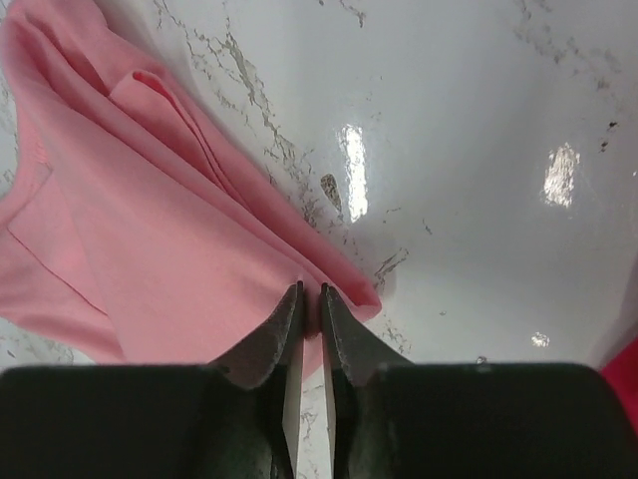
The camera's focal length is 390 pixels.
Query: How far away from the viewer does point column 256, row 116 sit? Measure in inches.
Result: 6.3 inches
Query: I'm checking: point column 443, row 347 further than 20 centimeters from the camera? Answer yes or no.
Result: no
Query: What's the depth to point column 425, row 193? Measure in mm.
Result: 144 millimeters
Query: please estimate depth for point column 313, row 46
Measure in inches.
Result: 5.5 inches
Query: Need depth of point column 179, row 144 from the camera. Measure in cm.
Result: 16.8 centimeters
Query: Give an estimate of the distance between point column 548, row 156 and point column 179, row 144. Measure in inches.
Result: 5.6 inches
